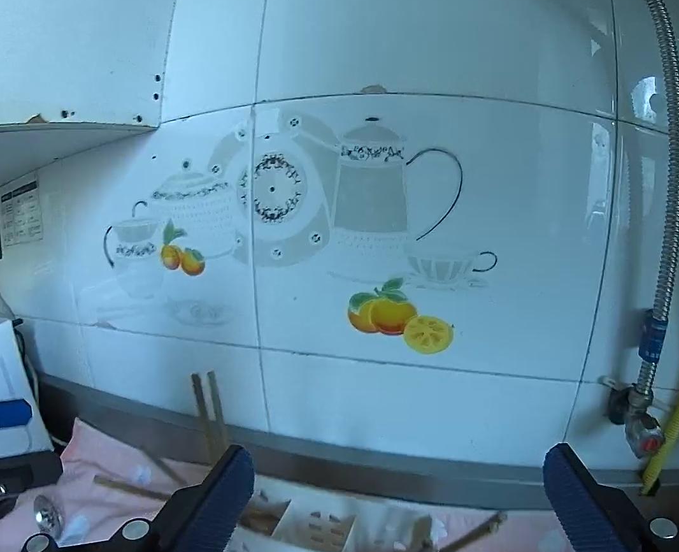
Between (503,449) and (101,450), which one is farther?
(101,450)

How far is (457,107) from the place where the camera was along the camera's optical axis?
302 mm

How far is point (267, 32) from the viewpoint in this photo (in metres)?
0.333

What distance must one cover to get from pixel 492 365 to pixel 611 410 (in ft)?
0.451

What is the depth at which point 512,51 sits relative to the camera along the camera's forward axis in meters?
0.276

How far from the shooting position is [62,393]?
0.533 metres

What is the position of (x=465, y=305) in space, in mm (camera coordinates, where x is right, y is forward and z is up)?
(111, 335, -25)

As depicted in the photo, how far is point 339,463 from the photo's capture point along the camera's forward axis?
384 millimetres

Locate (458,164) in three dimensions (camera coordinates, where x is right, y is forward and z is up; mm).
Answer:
(97, 312, 97)

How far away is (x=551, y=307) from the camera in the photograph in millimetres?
311

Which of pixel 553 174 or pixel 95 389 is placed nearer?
pixel 553 174

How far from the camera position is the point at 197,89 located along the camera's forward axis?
14.43 inches

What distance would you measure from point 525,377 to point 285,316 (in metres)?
0.242

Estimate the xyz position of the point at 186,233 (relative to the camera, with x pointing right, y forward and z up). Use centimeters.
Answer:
(-16.6, 40.3, 5.0)

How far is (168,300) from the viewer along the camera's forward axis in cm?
43.2

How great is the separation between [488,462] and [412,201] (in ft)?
0.915

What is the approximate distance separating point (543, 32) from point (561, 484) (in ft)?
1.141

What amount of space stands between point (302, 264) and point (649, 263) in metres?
0.325

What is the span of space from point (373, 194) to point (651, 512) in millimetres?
468

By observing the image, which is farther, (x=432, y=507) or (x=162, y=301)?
(x=162, y=301)

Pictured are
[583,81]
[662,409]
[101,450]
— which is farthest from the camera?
[101,450]

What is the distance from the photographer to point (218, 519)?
0.277ft

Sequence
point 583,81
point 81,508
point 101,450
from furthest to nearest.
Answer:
point 101,450
point 81,508
point 583,81
